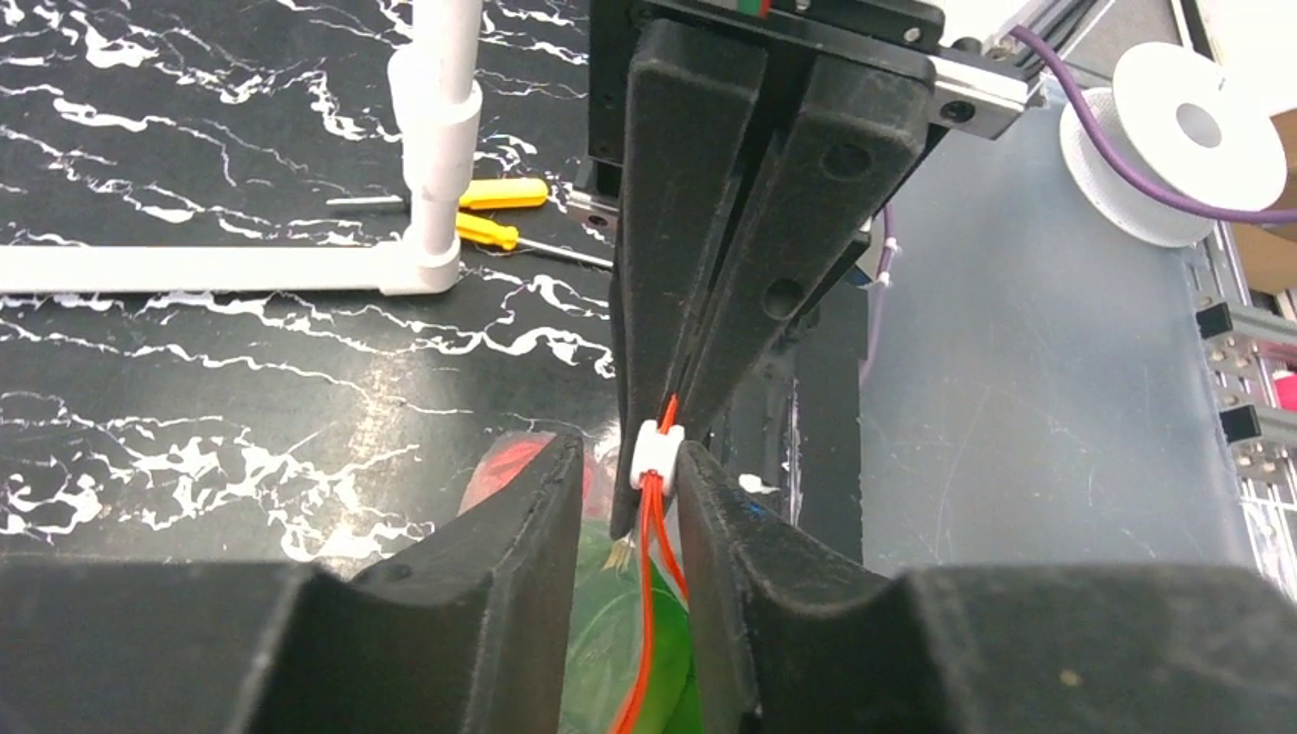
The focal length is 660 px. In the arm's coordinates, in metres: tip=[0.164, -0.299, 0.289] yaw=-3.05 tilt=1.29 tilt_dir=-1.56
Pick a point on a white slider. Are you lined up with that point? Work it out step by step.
White slider: at (658, 448)
Where the gripper would land if lowered straight down: (626, 451)
Error right in the picture ~ 0.006 m
Error up in the picture ~ 0.000 m
Picture right, in the arm's axes = (cos(yaw), sin(yaw)) = (cos(-3.05), sin(-3.05)) = (-0.996, -0.091)
Picture up, in the arm's axes = (-sin(yaw), cos(yaw)) = (0.091, -0.996)
Move = error right * picture right + error up * picture up = 0.006 * (-0.996, -0.091) + 0.000 * (0.091, -0.996) = (-0.006, -0.001) m
Goal = tip + move = (0.164, -0.299) + (-0.006, -0.001) = (0.158, -0.300) m
Distance to move = sqrt((-0.006)**2 + (-0.001)**2) = 0.006 m
Lined up (within 0.02 m)? 0.006 < 0.02, so yes
